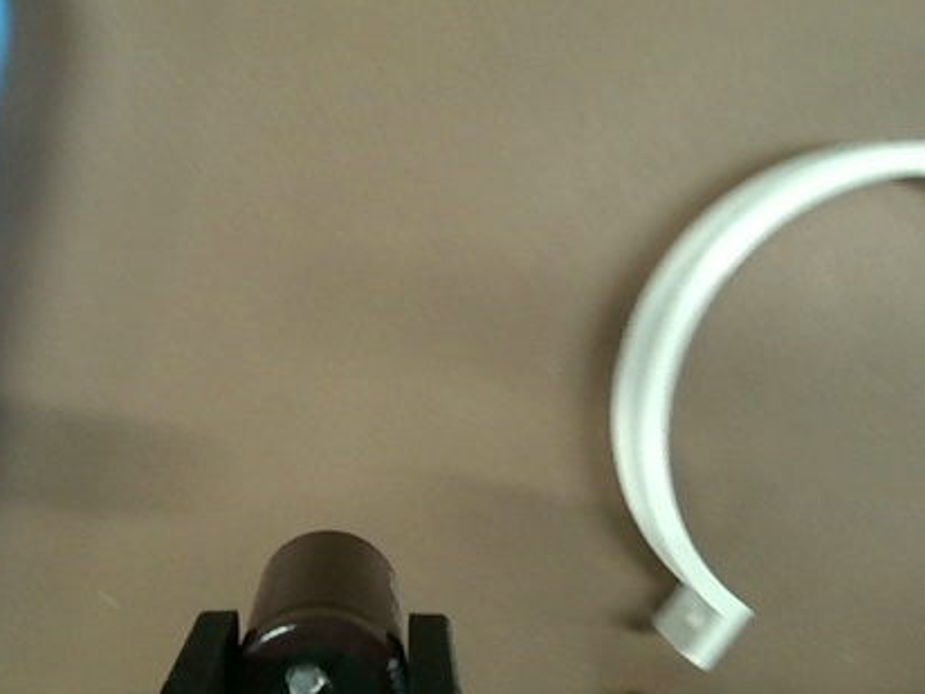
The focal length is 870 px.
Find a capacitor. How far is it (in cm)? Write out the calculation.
Location: (324, 632)
Edge pixels: (234, 665), (404, 656)
Apparent span = √((404 - 234)² + (665 - 656)²) = 170 px
Real span ≈ 2.8 cm
Depth = focal length · real span / apparent span = 870 · 2.8 / 170 = 14.3 cm
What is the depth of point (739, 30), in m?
0.258
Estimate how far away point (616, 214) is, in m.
0.267
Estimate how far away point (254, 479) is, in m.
0.275
